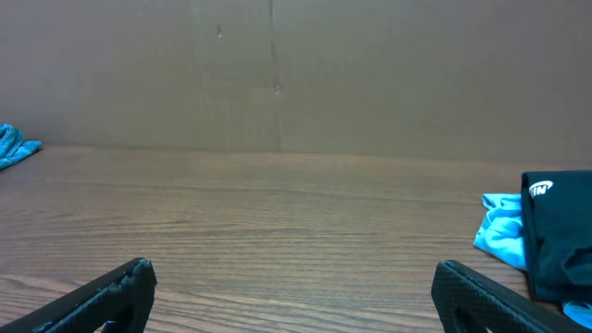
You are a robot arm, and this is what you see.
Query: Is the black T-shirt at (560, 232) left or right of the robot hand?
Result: right
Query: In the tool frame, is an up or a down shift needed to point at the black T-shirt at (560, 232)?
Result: down
